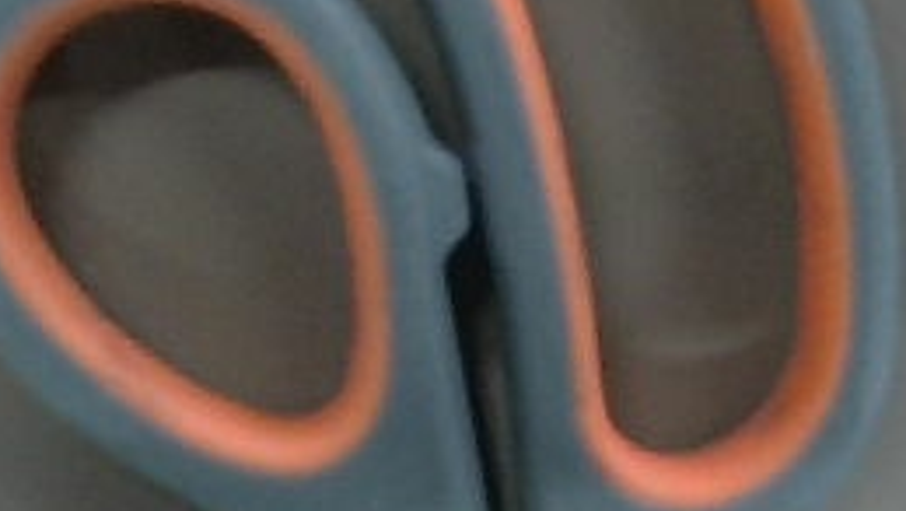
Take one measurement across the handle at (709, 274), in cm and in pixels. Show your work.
Physical size ≈ 3.5 cm
Endpoints: (505, 311), (895, 242)
Apparent size = √((895 − 505)² + (311 − 242)²) = 396 px
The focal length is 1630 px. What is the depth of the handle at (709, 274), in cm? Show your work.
Depth = focal length × physical size / apparent size = 1630 × 3.5 / 396 = 14.4 cm
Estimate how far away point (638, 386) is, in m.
0.146
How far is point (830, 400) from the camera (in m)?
0.143
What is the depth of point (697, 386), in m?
0.146
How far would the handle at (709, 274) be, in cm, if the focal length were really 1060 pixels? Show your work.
Depth = focal length × physical size / apparent size = 1060 × 3.5 / 396 = 9.4 cm
